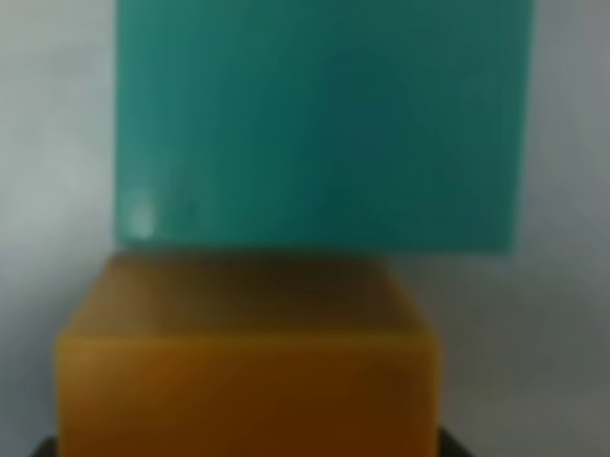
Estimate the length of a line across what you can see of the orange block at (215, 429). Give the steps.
True size ≈ 4.2 cm
Edge pixels: (61, 429), (436, 429)
Size in pixels = 436 − 61 = 375 px
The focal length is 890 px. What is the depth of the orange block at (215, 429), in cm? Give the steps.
Depth = focal length × true size ÷ size in pixels = 890 × 4.2 ÷ 375 = 10.0 cm
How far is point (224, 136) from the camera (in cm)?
9.0
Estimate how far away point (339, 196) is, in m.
0.09
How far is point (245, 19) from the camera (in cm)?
8.8
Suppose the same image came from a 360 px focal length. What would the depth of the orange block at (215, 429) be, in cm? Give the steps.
Depth = focal length × true size ÷ size in pixels = 360 × 4.2 ÷ 375 = 4.0 cm
